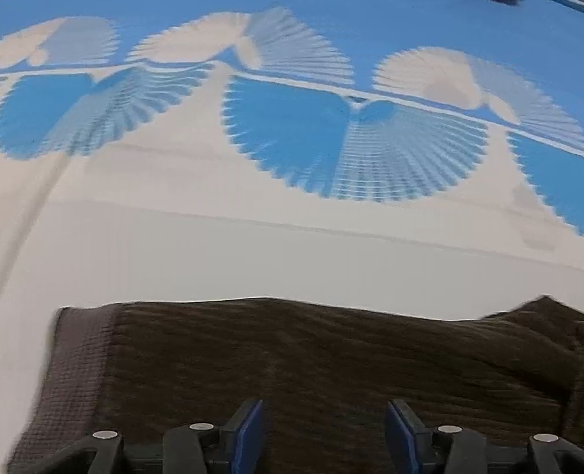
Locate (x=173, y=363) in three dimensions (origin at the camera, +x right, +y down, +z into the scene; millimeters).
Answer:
(-66, 68, 230)

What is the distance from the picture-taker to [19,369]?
0.850 ft

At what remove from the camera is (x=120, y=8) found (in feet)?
1.895

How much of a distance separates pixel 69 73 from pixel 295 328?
434 mm

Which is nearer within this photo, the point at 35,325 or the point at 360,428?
the point at 360,428

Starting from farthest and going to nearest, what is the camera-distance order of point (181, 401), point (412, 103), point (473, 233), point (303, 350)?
point (412, 103) > point (473, 233) > point (303, 350) > point (181, 401)

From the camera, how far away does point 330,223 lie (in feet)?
1.137

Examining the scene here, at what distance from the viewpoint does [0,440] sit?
0.748ft

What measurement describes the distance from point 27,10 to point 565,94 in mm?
876

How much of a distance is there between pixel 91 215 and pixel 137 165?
0.205 ft

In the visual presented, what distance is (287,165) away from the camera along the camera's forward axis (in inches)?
14.98

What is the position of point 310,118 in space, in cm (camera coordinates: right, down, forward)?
(1.6, -11.6, 42.2)

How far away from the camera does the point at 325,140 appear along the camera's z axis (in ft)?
1.325

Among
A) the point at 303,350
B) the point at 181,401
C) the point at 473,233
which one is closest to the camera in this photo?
the point at 181,401

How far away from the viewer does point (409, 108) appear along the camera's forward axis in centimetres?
44.7

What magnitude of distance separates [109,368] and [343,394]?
0.134 meters

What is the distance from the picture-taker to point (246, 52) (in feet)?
1.605

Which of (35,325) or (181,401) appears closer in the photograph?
(181,401)

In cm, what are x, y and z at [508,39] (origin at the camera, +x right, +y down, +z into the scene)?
(33.3, -33.0, 59.6)

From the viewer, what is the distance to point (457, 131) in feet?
1.415

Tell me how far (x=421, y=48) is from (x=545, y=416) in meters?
0.476

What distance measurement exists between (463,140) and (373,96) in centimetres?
10.5

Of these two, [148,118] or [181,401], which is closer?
[181,401]
